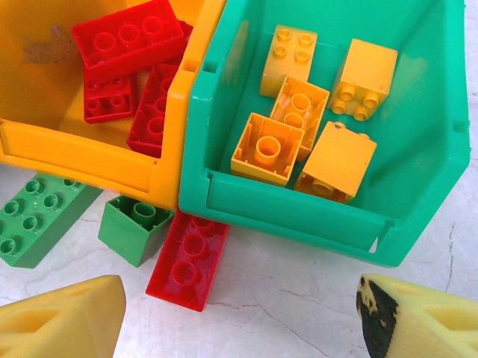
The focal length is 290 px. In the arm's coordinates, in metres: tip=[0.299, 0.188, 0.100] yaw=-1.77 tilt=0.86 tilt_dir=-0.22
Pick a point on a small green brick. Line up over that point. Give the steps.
Small green brick: pixel (131, 223)
Going straight down, the gripper lands at: (236, 296)
Gap right in the image: about -0.056 m
Gap up in the image: about 0.037 m
Image right, in the arm's axes = (cos(yaw), sin(yaw)) = (cos(-1.77), sin(-1.77)) = (-0.198, -0.980)
Image up, in the arm's axes = (-sin(yaw), cos(yaw)) = (0.980, -0.198)
Move = gap right * image right + gap up * image up = -0.056 * (-0.198, -0.980) + 0.037 * (0.980, -0.198) = (0.047, 0.048) m
New position = tip + move = (0.299, 0.188) + (0.047, 0.048) = (0.346, 0.236) m
Distance to move = sqrt(0.047^2 + 0.048^2) = 0.067 m
Lined up before moving (within 0.02 m)? 0.067 >= 0.02, so no
